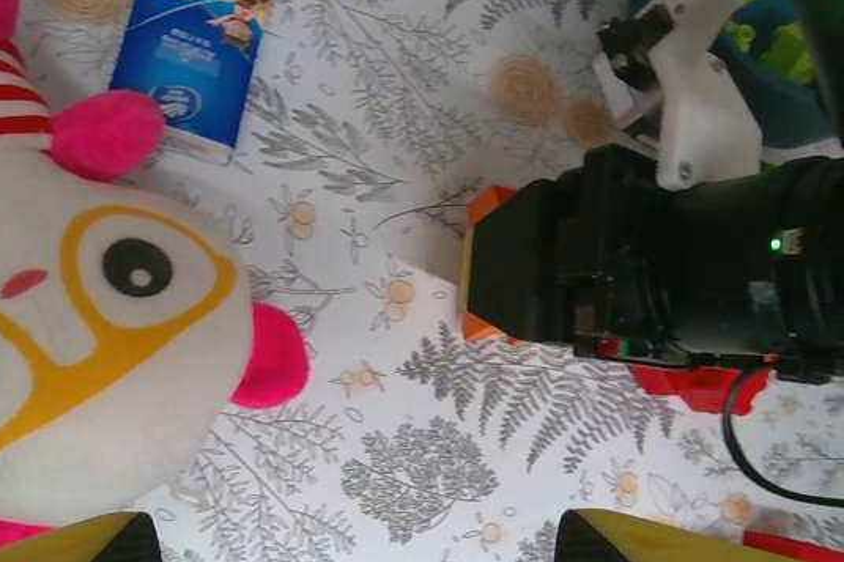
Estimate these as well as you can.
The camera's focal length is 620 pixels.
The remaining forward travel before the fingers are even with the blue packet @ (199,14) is 8.0 in.
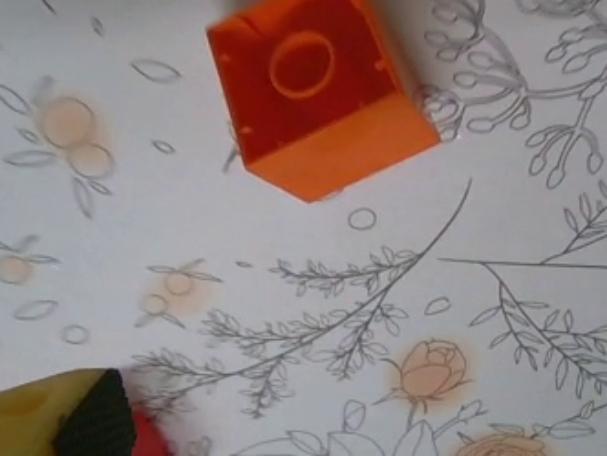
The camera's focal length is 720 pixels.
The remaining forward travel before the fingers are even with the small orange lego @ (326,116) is 1.8 in.
